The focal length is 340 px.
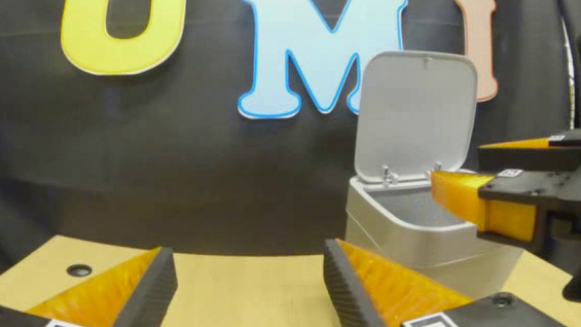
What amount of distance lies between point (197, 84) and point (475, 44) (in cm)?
74.1

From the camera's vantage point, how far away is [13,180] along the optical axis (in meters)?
0.629

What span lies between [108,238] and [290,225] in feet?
1.457

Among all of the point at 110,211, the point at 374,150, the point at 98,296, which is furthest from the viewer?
the point at 110,211

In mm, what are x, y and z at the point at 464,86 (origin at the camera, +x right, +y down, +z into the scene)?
(304, -131, 498)

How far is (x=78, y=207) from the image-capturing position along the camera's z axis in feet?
2.221

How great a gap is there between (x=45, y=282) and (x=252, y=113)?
2.059 ft

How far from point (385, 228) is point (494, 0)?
88.4cm

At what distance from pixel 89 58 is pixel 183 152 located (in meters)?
0.324

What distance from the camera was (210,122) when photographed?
0.679 meters

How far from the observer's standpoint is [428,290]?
10.6 cm

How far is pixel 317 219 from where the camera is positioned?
77.8 cm

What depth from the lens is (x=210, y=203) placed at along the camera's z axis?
2.373 ft

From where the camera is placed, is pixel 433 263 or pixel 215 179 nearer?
pixel 433 263

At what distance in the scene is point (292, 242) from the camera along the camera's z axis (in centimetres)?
78.2

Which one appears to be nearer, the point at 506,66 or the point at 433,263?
the point at 433,263

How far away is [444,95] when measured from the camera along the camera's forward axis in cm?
49.4

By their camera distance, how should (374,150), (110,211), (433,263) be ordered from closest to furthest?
(433,263) → (374,150) → (110,211)

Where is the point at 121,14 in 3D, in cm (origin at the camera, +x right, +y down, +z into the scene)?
(-37.2, -36.4, 58.7)

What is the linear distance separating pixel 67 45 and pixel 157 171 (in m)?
0.393

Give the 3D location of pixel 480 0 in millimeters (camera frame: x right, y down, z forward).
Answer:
(577, -483, 727)

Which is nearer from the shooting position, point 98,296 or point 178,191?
point 98,296

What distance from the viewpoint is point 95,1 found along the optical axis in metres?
0.559
